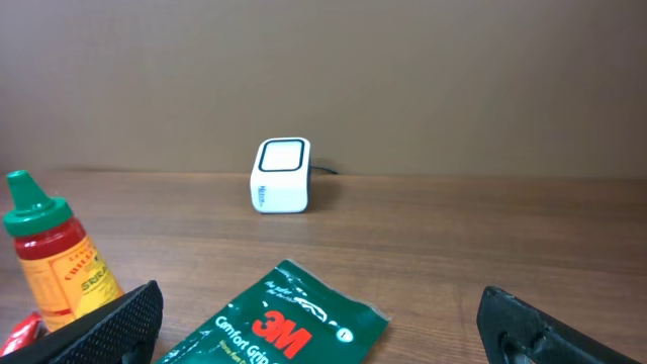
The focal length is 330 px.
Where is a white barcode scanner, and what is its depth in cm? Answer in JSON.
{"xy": [279, 182], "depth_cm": 50.4}
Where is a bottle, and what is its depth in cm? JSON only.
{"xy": [71, 278], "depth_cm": 25.5}
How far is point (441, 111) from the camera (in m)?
0.561
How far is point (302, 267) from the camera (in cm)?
40.1
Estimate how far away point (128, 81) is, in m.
0.649
